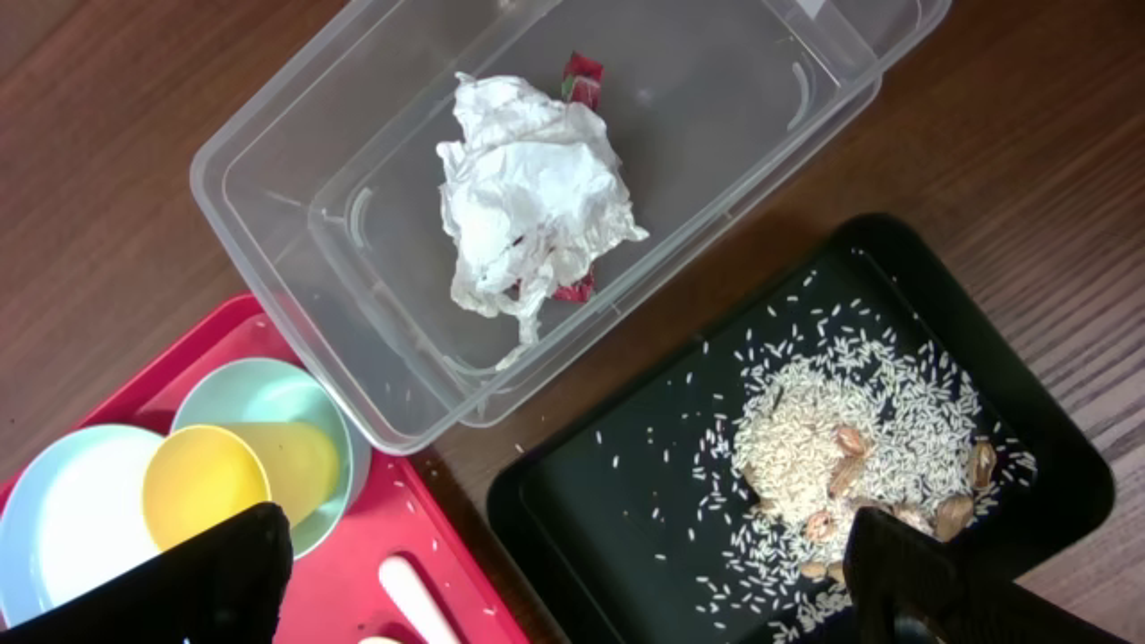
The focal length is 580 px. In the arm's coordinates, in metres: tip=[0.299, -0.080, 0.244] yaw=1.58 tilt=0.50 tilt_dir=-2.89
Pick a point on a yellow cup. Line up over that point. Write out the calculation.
Yellow cup: at (237, 466)
Going straight down, the gripper lands at: (626, 401)
Gap right in the picture: about -0.218 m
Gap up in the picture: about -0.036 m
Picture right, in the arm's axes = (cos(yaw), sin(yaw)) = (cos(1.58), sin(1.58)) = (-0.009, 1.000)
Picture up, in the arm's axes = (-sin(yaw), cos(yaw)) = (-1.000, -0.009)
Move = gap right * picture right + gap up * picture up = -0.218 * (-0.009, 1.000) + (-0.036) * (-1.000, -0.009) = (0.038, -0.218) m
Target = tip + move = (0.299, -0.080) + (0.038, -0.218) = (0.337, -0.298) m
Length of the move = sqrt(0.038^2 + (-0.218)^2) = 0.221 m
Lined up before moving (within 0.02 m)? 0.221 >= 0.02, so no
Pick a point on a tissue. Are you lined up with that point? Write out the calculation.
Tissue: at (534, 194)
Going straight down, the gripper lands at: (626, 401)
Gap right in the picture: about -0.048 m
Gap up in the picture: about 0.114 m
Picture right, in the arm's axes = (cos(yaw), sin(yaw)) = (cos(1.58), sin(1.58)) = (-0.009, 1.000)
Picture up, in the arm's axes = (-sin(yaw), cos(yaw)) = (-1.000, -0.009)
Move = gap right * picture right + gap up * picture up = -0.048 * (-0.009, 1.000) + 0.114 * (-1.000, -0.009) = (-0.114, -0.049) m
Target = tip + move = (0.299, -0.080) + (-0.114, -0.049) = (0.185, -0.129) m
Length of the move = sqrt((-0.114)^2 + (-0.049)^2) = 0.124 m
Lined up (within 0.02 m)? 0.124 >= 0.02, so no
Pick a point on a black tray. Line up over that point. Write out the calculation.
Black tray: at (582, 535)
Going straight down, the gripper lands at: (626, 401)
Gap right in the picture: about -0.027 m
Gap up in the picture: about -0.082 m
Picture right, in the arm's axes = (cos(yaw), sin(yaw)) = (cos(1.58), sin(1.58)) = (-0.009, 1.000)
Picture up, in the arm's axes = (-sin(yaw), cos(yaw)) = (-1.000, -0.009)
Move = gap right * picture right + gap up * picture up = -0.027 * (-0.009, 1.000) + (-0.082) * (-1.000, -0.009) = (0.082, -0.026) m
Target = tip + move = (0.299, -0.080) + (0.082, -0.026) = (0.381, -0.106) m
Length of the move = sqrt(0.082^2 + (-0.026)^2) = 0.086 m
Lined up before moving (within 0.02 m)? 0.086 >= 0.02, so no
